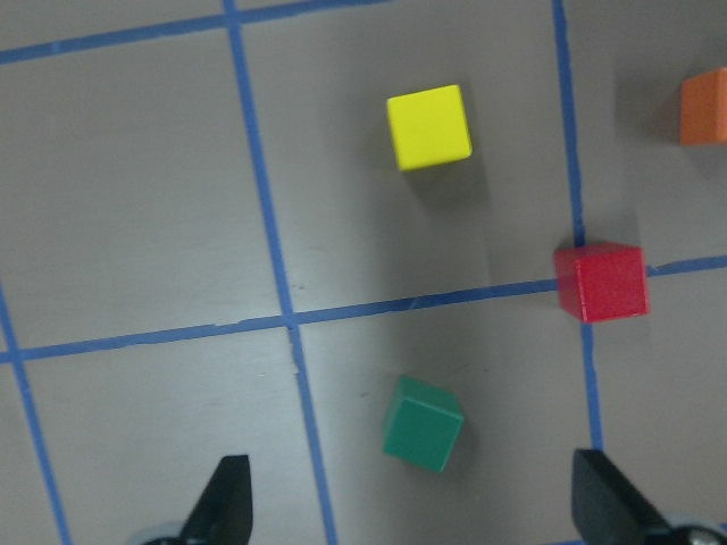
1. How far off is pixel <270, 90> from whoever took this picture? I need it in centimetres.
~40.7 centimetres.
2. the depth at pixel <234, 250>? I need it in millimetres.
~428 millimetres.
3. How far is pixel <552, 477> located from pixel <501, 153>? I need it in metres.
~0.278 metres.
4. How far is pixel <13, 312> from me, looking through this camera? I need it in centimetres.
~44.0 centimetres.
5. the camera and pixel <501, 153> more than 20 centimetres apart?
Yes.
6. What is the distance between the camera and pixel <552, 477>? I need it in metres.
~0.454 metres.
